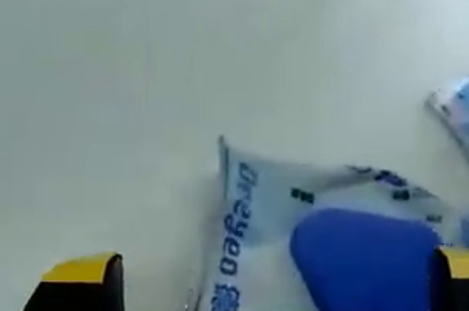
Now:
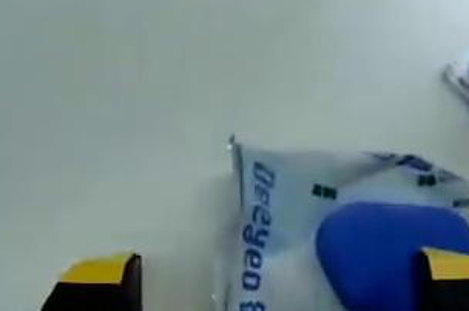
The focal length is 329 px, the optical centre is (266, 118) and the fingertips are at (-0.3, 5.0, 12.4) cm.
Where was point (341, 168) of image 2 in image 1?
[319, 176]
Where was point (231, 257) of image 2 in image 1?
[211, 244]
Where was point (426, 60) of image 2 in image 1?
[414, 87]
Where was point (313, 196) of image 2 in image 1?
[291, 198]
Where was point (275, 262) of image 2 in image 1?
[252, 253]
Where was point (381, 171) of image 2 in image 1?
[358, 183]
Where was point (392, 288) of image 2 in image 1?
[363, 290]
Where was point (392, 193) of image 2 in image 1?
[367, 203]
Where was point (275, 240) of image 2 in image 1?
[253, 233]
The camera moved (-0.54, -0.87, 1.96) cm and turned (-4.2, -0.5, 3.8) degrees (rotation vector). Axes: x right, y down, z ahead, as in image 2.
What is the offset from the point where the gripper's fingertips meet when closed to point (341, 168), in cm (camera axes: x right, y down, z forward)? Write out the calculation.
Same point in image 1: (319, 176)
Lens distortion: small
Corrected for the turn = (319, 176) rotated by (4.2, 0.5, -3.8) degrees = (324, 148)
Shift in y = 148 − 168 = -20 px
Pixels from centre = 148 − 118 = 30 px
Depth = (focal length × move down − pixels from centre × move ahead) / shift = (329 × (-0.87) − 30 × 1.96) / (-20) = (-286.23 − 58.8) / (-20) = -345.03 / (-20) = 17.3 cm
Right of the camera = (x − centre x) × depth / focal length = (341 − 266) × 17.3 / 329 = 3.9 cm
Down from the camera = (y − centre y) × depth / focal length = (168 − 118) × 17.3 / 329 = 2.6 cm
From the fingertips = (right, down, depth) − fingertips = (3.9, 2.6, 17.3) − (-0.3, 5.0, 12.4) = (4.2, -2.4, 4.9) cm
Between the fingers? no
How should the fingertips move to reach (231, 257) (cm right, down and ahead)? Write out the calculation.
Same point in image 1: (211, 244)
Lens distortion: large, but it mostly cancels out here
Corrected for the turn = (211, 244) rotated by (4.2, 0.5, -3.8) degrees = (223, 220)
Shift in y = 220 − 257 = -37 px
Pixels from centre = 220 − 118 = 102 px
Depth = (focal length × move down − pixels from centre × move ahead) / shift = (329 × (-0.87) − 102 × 1.96) / (-37) = (-286.23 − 199.92) / (-37) = -486.15 / (-37) = 13.1 cm
Right of the camera ≈ -1.5 cm
Down from the camera ≈ 5.9 cm
From the fingertips = (right, down, depth) − fingertips = (-1.5, 5.9, 13.1) − (-0.3, 5.0, 12.4) = (-1.2, 0.9, 0.7) cm
Between the fingers? maybe
